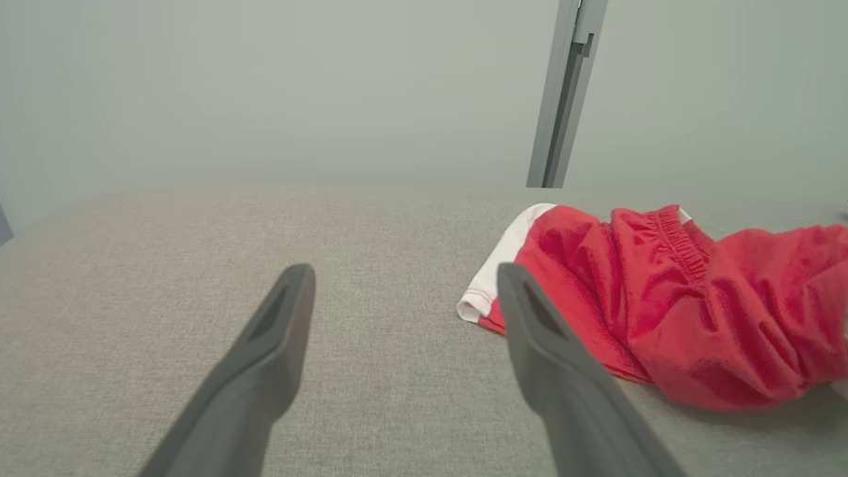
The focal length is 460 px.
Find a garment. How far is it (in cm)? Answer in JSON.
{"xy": [735, 319], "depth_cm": 21.4}
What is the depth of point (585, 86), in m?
0.73
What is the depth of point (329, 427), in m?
0.22
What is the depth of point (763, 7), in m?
0.67
